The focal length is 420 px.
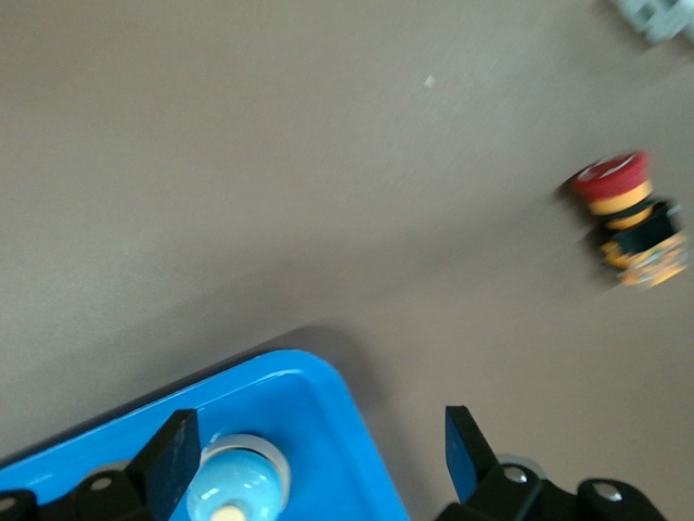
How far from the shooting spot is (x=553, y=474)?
0.30 meters

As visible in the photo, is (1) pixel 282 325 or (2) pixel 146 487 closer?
(2) pixel 146 487

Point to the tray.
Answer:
(337, 435)

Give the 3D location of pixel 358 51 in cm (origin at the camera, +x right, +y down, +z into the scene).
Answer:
(0.5, -12.6, 24.9)

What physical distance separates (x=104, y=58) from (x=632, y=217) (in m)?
0.32

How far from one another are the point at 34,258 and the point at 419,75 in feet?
0.86

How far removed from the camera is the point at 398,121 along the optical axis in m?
0.26

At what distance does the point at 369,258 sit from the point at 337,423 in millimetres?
102

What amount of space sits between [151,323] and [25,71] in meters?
0.16

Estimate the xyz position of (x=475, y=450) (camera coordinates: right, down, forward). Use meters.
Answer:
(0.035, 0.053, 0.117)

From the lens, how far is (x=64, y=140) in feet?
0.81

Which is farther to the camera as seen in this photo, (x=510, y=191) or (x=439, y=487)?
(x=439, y=487)

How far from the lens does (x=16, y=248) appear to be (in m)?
0.26

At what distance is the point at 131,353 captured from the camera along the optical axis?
0.882 feet

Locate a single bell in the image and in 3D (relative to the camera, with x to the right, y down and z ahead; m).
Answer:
[233, 486], at (-0.068, 0.132, 0.245)

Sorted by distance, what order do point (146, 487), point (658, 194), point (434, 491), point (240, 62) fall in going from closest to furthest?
1. point (146, 487)
2. point (240, 62)
3. point (658, 194)
4. point (434, 491)

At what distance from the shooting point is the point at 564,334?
28.2 centimetres

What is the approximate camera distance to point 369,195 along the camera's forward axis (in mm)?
262

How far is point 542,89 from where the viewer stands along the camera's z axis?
0.26 meters
